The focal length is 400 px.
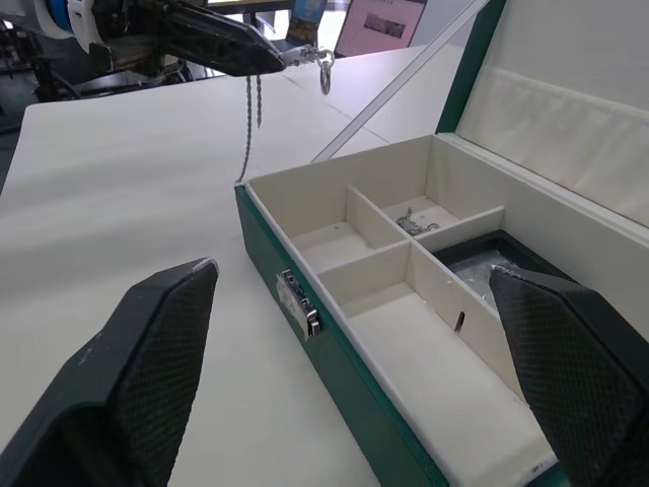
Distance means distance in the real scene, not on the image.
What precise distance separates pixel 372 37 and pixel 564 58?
3.083 feet

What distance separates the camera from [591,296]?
7.3 cm

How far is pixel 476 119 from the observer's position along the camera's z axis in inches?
12.04

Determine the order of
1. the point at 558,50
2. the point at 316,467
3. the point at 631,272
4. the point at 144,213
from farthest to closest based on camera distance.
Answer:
the point at 144,213, the point at 558,50, the point at 631,272, the point at 316,467

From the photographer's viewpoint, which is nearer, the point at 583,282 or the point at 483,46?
the point at 583,282

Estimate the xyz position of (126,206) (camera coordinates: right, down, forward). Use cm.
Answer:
(-17.9, -3.3, 36.1)

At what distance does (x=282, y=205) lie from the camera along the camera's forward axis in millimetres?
286

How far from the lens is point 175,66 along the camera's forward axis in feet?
0.88

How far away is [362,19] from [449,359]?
112.7cm

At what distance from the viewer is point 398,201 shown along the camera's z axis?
33.8 cm

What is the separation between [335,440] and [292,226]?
158mm

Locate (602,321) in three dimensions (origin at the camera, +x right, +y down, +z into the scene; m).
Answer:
(0.048, 0.013, 0.068)

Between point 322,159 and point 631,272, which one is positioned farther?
point 322,159

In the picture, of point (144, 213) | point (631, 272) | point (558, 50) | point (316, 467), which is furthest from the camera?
point (144, 213)

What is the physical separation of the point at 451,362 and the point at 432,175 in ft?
0.56

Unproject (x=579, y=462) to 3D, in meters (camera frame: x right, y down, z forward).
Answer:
(0.045, 0.038, 0.069)

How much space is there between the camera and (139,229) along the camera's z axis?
33.1cm

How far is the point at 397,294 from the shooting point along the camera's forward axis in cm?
25.5

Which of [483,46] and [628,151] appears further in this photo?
[483,46]

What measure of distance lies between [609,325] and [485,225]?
0.704 feet

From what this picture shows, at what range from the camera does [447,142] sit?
0.30 meters

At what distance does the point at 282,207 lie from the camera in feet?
0.94

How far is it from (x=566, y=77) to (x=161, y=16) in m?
0.25
